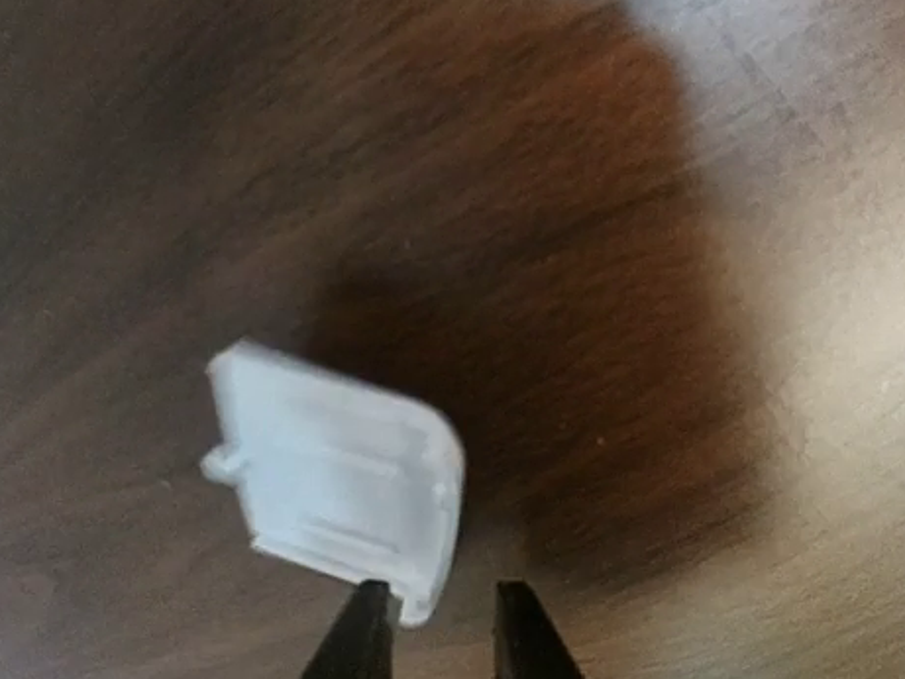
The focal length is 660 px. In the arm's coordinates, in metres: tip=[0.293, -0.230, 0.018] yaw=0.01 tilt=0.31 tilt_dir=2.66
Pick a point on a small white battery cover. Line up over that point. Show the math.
Small white battery cover: at (332, 483)
Going straight down, the gripper lands at: (461, 567)
Offset right in the image ≈ -0.021 m
Offset up in the image ≈ 0.014 m
Image right, in the arm's axes = (cos(yaw), sin(yaw)) = (cos(0.01), sin(0.01)) = (1.000, 0.010)
Image up, in the arm's axes = (-sin(yaw), cos(yaw)) = (-0.010, 1.000)
Move = offset right × image right + offset up × image up = -0.021 × (1.000, 0.010) + 0.014 × (-0.010, 1.000) = (-0.021, 0.014) m
Target = tip + move = (0.293, -0.230) + (-0.021, 0.014) = (0.272, -0.216) m
Distance to move = √((-0.021)² + 0.014²) = 0.025 m
Already lined up (within 0.02 m)? 0.025 ≥ 0.02, so no
